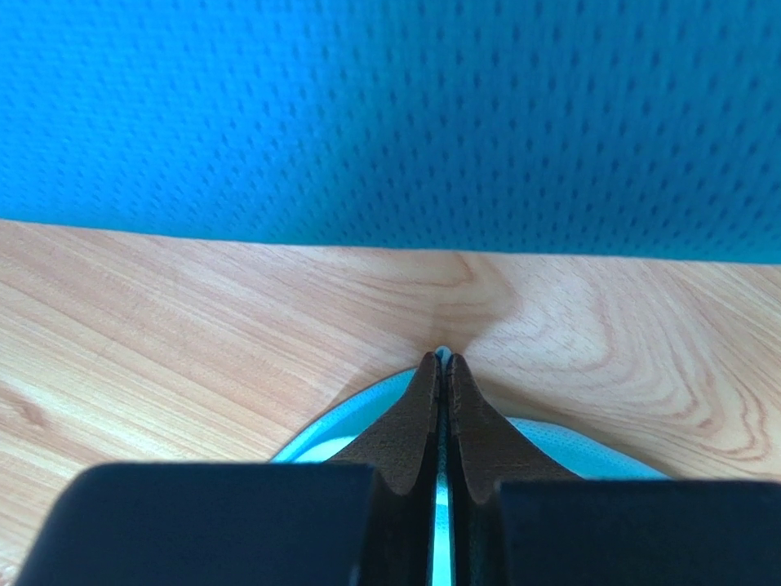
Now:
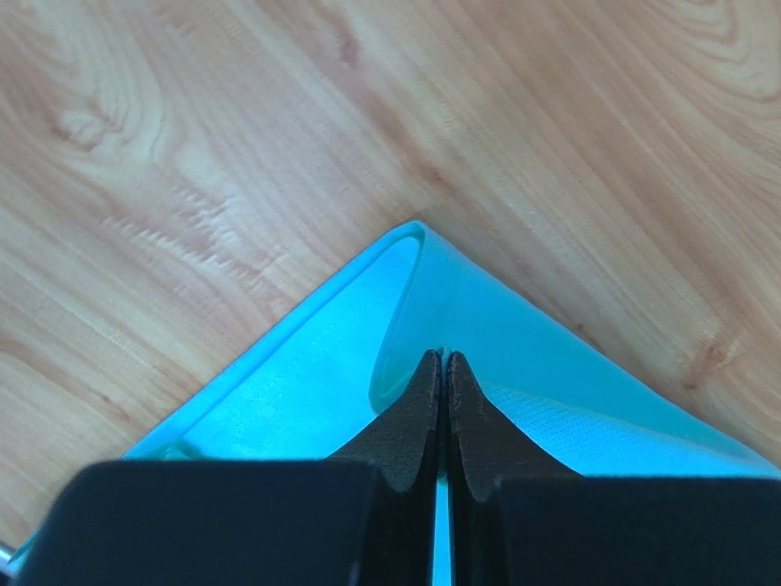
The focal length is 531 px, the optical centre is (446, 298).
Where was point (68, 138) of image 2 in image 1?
out of view
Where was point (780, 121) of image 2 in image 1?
[618, 385]
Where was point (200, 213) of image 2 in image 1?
out of view
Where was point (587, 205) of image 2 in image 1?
hidden
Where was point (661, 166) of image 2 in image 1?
hidden
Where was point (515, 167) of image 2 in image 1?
hidden
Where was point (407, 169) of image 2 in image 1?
hidden
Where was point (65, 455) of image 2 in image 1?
out of view
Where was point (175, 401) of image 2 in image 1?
out of view
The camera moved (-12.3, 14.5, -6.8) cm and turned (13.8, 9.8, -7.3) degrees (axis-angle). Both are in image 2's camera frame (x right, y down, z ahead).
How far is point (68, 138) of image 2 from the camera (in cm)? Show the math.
Match in image 1: out of view, so can't triangulate
Depth by eye ≈ 19.3 cm
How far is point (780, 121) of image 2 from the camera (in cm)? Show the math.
Match in image 1: (618, 385)
Lens distortion: small
With the camera's turn undone = (618, 385) rotated by (-13.8, -9.8, 7.3) degrees = (510, 535)
Parallax in y = 535 − 121 = 414 px
Pixels from centre = 535 − 298 = 237 px
Depth = (focal length × move down − pixels from centre × move ahead) ÷ parallax = (531 × 14.5 − 237 × (-6.8)) ÷ 414 = (7699.5 − (-1611.6)) ÷ 414 = 9311.1 ÷ 414 = 22.5 cm
